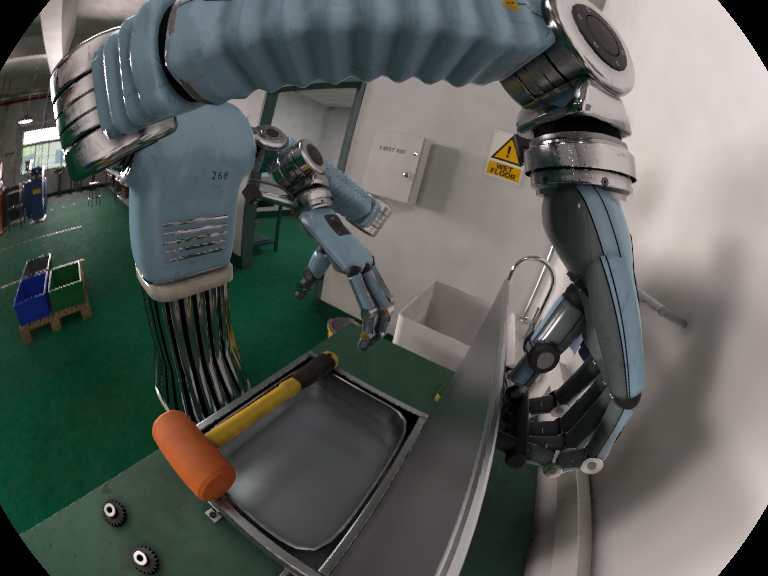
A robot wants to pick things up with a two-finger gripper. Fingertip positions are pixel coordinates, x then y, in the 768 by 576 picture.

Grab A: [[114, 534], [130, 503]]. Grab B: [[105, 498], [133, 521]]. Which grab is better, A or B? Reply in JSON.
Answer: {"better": "B", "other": "slips"}

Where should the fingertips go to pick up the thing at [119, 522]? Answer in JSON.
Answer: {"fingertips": [[109, 530], [123, 498]]}

